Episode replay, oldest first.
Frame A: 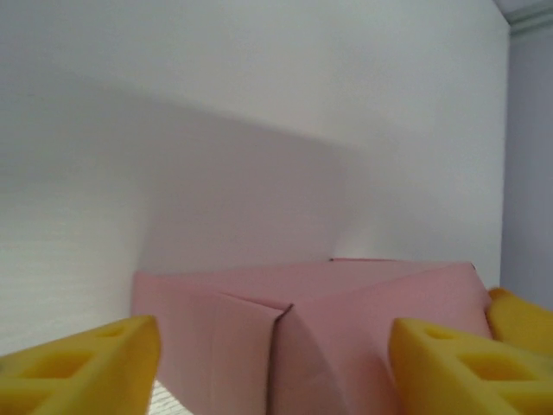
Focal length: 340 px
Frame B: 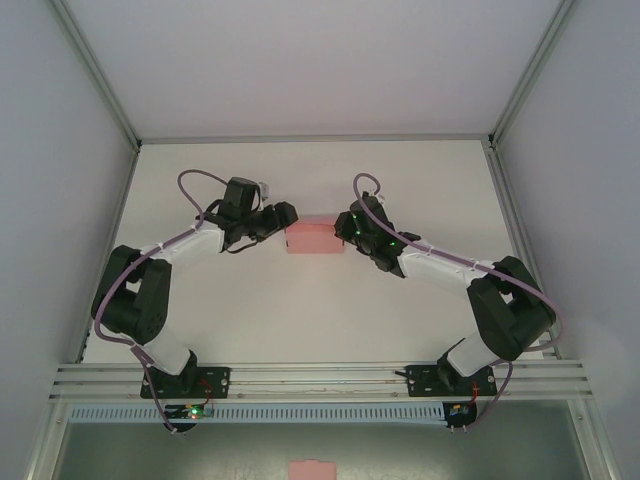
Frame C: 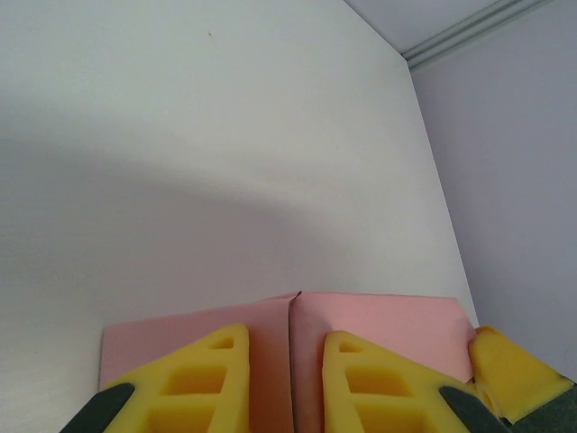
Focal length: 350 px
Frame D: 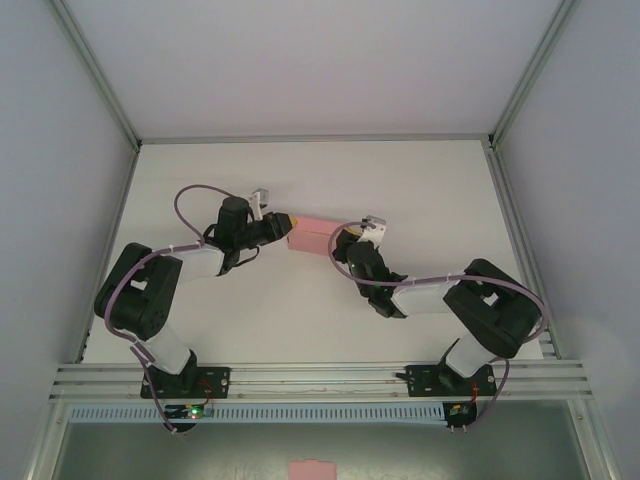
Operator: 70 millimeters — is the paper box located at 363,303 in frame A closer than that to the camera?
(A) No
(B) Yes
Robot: A
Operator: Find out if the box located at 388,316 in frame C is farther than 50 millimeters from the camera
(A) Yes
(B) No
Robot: A
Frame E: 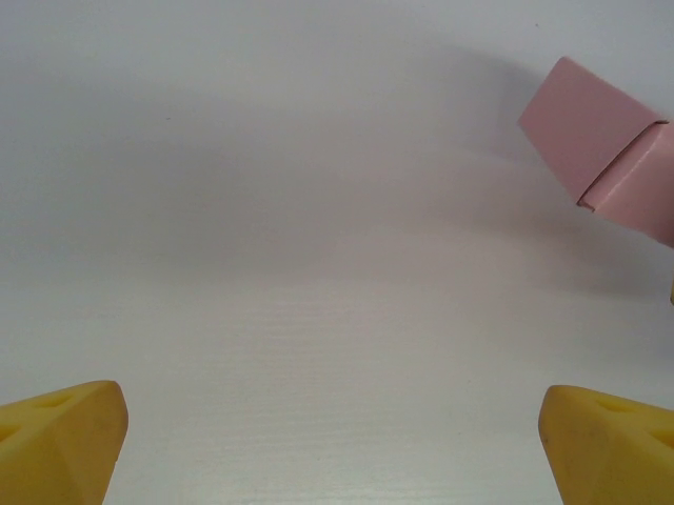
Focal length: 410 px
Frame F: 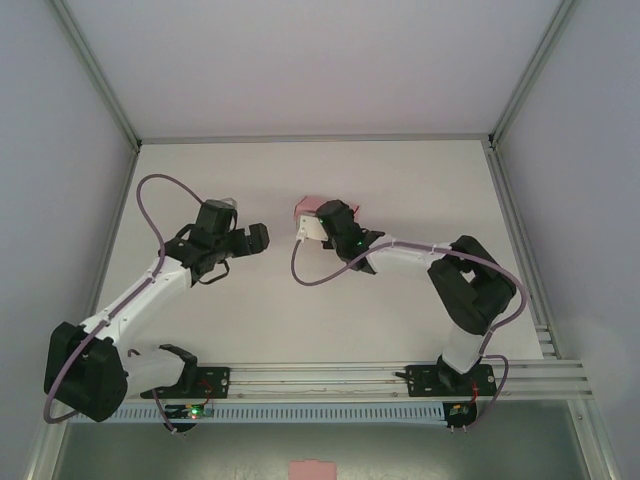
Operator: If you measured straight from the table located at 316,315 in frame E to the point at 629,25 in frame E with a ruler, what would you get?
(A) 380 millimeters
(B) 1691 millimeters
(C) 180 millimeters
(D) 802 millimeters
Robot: A
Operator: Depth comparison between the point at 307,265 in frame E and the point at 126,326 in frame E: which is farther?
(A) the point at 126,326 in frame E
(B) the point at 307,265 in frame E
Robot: B
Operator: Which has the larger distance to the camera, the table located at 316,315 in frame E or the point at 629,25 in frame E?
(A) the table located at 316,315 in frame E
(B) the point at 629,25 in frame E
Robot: B
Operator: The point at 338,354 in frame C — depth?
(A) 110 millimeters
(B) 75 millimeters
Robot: B
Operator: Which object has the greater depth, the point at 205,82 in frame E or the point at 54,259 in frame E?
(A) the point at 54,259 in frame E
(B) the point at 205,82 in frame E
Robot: B
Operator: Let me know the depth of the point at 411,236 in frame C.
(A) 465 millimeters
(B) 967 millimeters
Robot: A
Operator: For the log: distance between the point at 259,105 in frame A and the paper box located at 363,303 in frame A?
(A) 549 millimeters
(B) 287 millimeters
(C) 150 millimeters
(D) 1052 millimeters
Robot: C
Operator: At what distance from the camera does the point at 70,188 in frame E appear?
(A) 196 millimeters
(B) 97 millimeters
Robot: A
